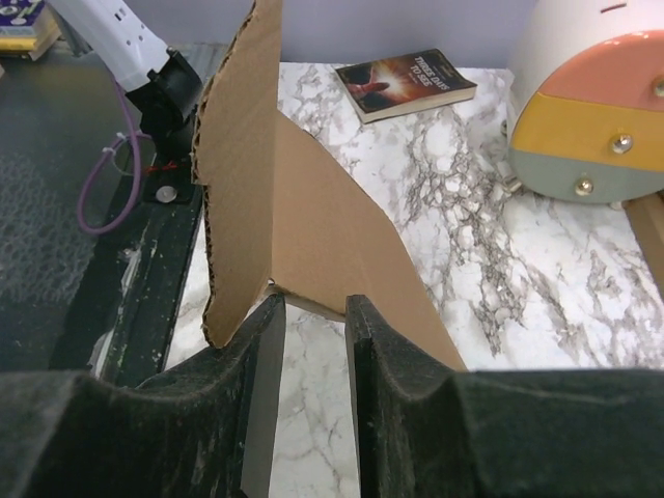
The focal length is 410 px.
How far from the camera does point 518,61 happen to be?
0.54 meters

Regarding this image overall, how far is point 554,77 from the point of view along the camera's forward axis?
432mm

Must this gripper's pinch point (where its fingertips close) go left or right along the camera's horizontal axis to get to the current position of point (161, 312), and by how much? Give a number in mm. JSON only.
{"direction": "left", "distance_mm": 203}

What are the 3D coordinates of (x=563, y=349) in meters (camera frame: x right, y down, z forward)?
(0.270, 0.115, 0.476)

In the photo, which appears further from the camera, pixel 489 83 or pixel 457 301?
pixel 489 83

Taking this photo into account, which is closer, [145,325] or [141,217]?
[145,325]

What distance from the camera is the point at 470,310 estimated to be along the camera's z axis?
19.71 inches

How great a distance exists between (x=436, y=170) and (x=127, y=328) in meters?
0.48

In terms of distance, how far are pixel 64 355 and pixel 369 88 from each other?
0.60 metres

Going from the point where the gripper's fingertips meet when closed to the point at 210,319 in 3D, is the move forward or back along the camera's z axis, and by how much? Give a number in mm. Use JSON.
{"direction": "back", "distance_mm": 56}

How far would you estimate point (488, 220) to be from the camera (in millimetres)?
573

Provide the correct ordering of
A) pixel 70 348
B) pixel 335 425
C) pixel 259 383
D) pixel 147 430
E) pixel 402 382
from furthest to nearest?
pixel 70 348 > pixel 335 425 > pixel 259 383 > pixel 402 382 > pixel 147 430

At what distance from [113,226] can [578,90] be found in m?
0.57

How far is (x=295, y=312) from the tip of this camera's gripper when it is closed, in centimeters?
35.4

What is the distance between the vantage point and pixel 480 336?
0.48 metres

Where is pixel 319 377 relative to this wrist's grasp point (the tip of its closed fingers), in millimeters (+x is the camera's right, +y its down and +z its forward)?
(-10, 123, 307)

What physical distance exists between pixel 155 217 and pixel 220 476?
55.4 centimetres

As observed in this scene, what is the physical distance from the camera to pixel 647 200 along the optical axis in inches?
21.78

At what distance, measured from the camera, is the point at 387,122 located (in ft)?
2.22

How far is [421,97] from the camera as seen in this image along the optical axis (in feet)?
2.26

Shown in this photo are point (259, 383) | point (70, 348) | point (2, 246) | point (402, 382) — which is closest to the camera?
point (402, 382)

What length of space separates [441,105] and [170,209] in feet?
1.55

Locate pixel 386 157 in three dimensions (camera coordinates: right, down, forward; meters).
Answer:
(0.081, -0.145, 0.634)

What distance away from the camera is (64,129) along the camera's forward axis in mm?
657

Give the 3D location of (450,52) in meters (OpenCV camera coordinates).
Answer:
(0.225, -0.383, 0.782)

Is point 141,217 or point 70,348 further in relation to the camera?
point 141,217

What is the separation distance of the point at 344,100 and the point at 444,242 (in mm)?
319
